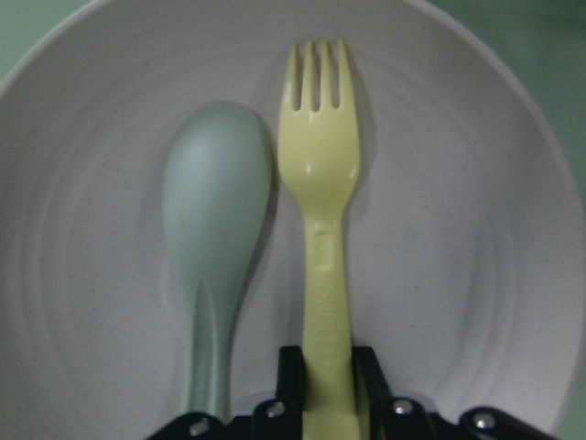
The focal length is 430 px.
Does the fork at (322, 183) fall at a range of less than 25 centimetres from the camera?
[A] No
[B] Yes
[B] Yes
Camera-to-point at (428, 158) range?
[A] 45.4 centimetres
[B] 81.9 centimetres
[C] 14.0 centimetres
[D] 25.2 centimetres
[C] 14.0 centimetres
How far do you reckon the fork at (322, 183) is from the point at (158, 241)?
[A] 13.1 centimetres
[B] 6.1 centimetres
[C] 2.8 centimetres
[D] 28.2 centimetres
[B] 6.1 centimetres
